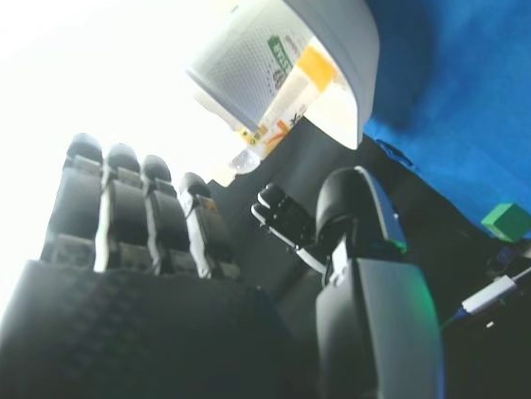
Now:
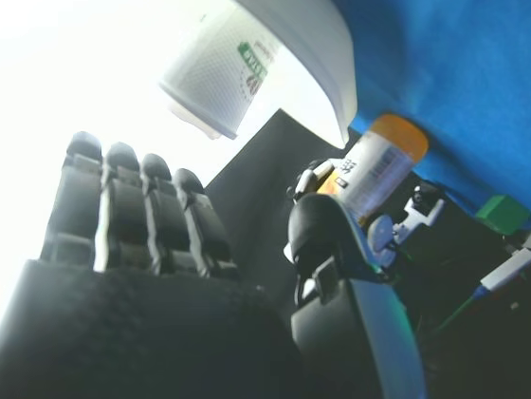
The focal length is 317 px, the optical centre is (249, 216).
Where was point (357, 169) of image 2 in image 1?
moved
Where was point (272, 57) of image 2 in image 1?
[299, 53]
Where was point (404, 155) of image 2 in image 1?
moved
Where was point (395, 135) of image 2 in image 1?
moved
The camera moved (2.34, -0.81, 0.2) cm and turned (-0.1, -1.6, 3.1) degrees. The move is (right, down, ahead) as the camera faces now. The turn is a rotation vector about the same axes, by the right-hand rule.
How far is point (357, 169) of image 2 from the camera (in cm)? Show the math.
In image 1: it moved, so can't triangulate
Depth ~ 32.8 cm
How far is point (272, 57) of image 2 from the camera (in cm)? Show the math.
In image 1: (299, 53)
Lens distortion: small
With the camera's turn undone = (299, 53) rotated by (0.1, 1.6, -3.1) degrees = (299, 49)
Disparity in x = 299 - 272 = 27 px
Pixels from centre = 299 - 249 = 50 px
Depth = (focal length * move right - pixels from centre * move ahead) / disparity = (317 * 2.34 - 50 * 0.2) / 27 = (741.78 - 10) / 27 = 731.78 / 27 = 27.1 cm
